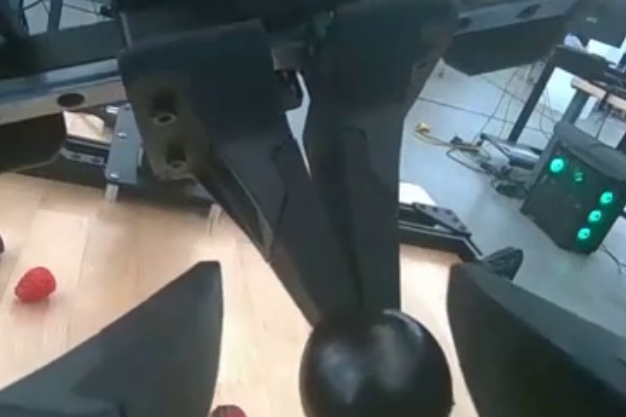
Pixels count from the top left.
left or right to line up w/ the small red fruit at (37, 284)?
Left.
Please report the distance between the fingertips and the tiny dark round fruit at (374, 369).
2.5 centimeters.
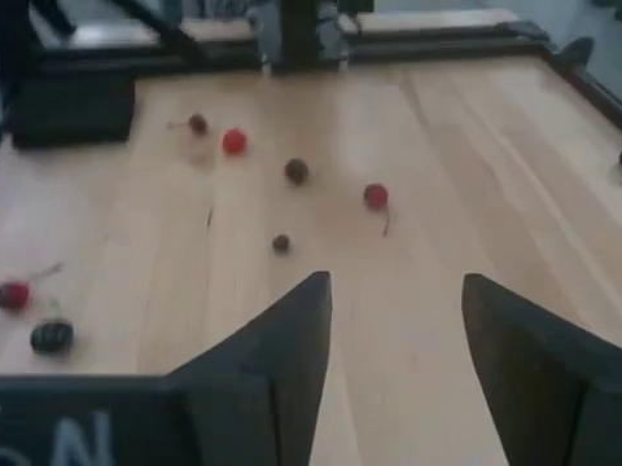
left or right to line up w/ the red fruit at (11, 297)?
Left.
Please report the distance between the fingertips and the dark fruit at (51, 338).
29.0 centimeters.
